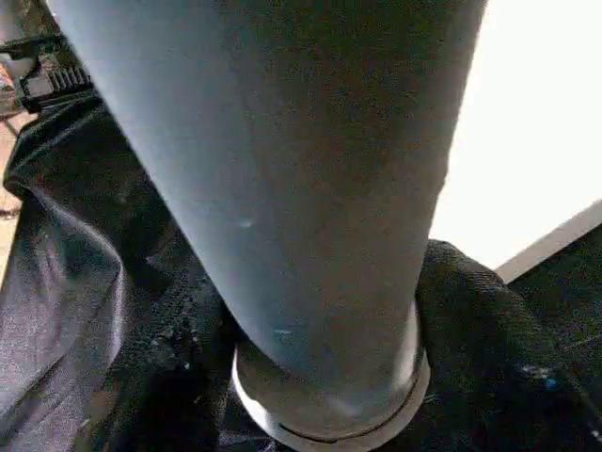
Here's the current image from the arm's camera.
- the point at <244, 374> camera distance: 9.0 cm
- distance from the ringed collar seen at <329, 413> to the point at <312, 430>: 0.5 cm
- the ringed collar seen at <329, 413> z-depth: 8.6 cm
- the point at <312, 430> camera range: 8.5 cm
